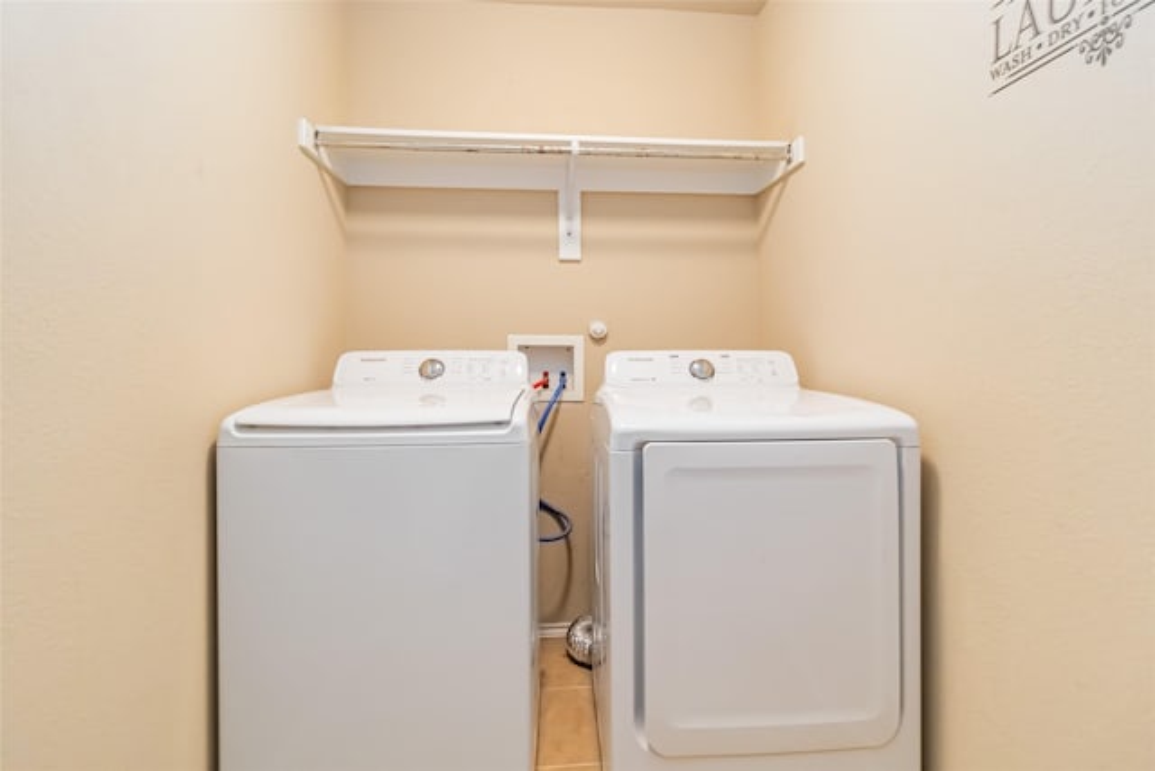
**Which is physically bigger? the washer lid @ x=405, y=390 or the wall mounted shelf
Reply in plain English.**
The wall mounted shelf comes out bigger.

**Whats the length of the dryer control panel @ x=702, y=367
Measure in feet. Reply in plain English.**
I'd guess 1.9 feet.

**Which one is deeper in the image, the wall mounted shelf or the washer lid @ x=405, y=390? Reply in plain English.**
I'd go with the wall mounted shelf.

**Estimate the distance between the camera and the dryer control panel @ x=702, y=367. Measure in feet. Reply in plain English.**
It's about 5.8 feet away.

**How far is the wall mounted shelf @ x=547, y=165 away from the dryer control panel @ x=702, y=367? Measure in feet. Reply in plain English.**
Roughly 2.8 feet in a straight line.

